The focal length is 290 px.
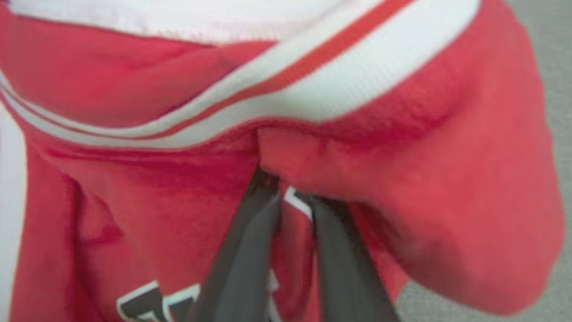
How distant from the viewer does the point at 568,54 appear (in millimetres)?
167

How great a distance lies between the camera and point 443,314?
129 millimetres

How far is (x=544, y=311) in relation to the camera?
0.137m

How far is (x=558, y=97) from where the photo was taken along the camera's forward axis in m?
0.158

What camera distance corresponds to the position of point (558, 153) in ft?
0.496

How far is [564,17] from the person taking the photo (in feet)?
0.573

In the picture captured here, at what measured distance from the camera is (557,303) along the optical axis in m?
0.139
